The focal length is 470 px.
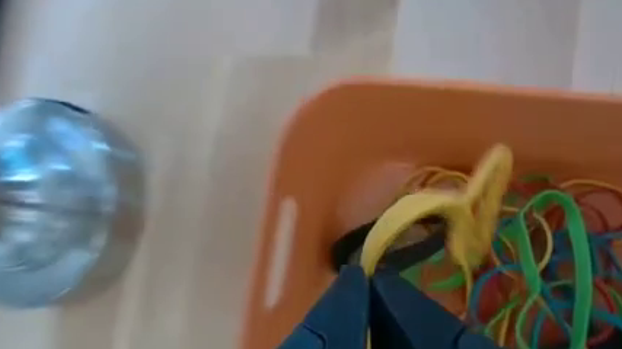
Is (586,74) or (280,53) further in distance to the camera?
(280,53)

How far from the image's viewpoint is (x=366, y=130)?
21.1 centimetres

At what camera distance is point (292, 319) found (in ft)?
0.677

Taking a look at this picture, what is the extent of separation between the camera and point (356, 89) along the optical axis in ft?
0.596

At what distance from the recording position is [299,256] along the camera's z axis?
0.692ft

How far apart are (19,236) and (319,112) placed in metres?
0.183

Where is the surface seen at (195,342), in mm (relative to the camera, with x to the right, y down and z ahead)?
(-65, 96, 262)

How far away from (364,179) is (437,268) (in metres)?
0.057

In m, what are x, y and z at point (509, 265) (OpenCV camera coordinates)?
(0.090, 0.041, 0.212)

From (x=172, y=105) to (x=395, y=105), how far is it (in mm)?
159

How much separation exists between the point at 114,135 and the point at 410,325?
25.4 centimetres

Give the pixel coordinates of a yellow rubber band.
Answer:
(458, 215)

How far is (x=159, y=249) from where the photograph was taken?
0.279 m

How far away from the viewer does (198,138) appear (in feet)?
0.934

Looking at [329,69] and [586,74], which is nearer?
[586,74]

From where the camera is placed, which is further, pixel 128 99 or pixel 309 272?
pixel 128 99

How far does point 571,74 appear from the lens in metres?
0.235

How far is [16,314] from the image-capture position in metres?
0.298
